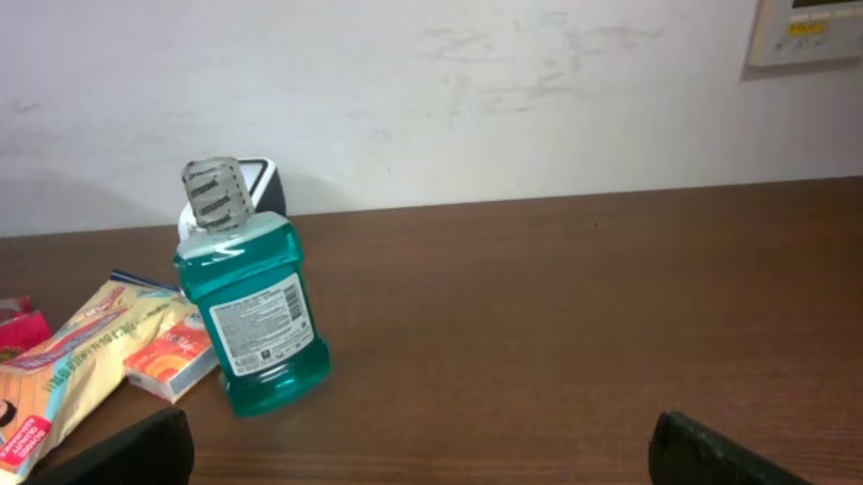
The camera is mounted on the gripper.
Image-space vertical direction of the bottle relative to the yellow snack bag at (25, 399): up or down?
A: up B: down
A
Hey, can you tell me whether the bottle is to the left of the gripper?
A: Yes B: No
A
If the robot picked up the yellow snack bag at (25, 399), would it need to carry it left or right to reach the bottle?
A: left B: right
B
